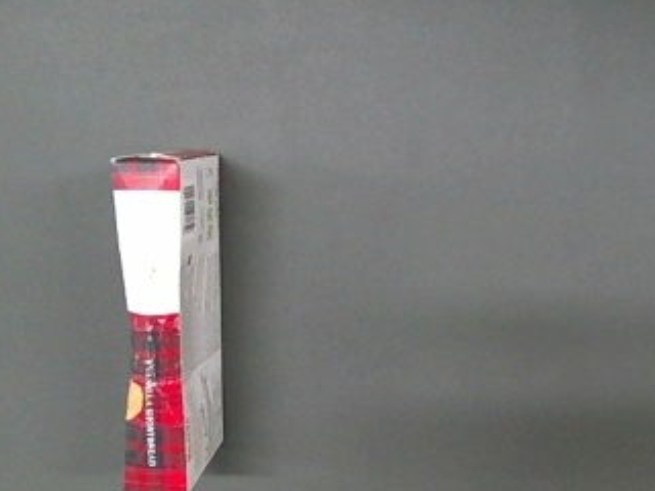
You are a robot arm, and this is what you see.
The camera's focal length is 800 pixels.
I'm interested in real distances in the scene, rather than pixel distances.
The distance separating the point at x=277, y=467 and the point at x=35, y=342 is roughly 0.190 m.
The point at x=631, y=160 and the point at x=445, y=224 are 0.132 m apart.
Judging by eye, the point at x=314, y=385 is 0.560 m from the camera.
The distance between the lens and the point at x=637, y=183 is 0.520 m.
